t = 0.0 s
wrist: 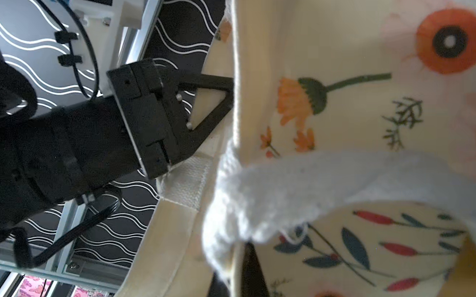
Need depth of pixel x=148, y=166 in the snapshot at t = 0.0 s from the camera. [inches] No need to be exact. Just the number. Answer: 6
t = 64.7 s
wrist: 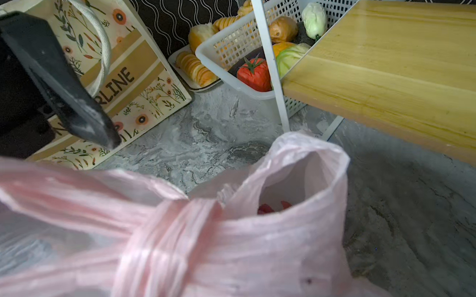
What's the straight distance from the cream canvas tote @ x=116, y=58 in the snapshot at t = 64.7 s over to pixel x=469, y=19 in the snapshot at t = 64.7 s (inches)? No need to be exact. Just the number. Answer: 21
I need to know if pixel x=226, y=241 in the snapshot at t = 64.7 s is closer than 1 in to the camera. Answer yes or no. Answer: no
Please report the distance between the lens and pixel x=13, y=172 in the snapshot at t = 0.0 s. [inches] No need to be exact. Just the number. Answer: 6
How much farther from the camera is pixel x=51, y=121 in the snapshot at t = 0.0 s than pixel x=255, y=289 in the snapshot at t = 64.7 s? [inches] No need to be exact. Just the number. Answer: 3
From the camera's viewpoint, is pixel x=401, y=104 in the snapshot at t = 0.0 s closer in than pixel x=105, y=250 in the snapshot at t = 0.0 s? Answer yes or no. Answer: yes
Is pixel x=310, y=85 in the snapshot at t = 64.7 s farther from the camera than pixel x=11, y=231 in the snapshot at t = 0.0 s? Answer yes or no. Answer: yes
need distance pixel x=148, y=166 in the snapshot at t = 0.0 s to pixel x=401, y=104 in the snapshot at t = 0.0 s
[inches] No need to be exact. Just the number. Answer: 5
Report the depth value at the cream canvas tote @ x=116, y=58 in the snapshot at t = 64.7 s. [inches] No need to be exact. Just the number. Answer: 18
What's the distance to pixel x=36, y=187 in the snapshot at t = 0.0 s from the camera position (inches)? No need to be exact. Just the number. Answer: 6
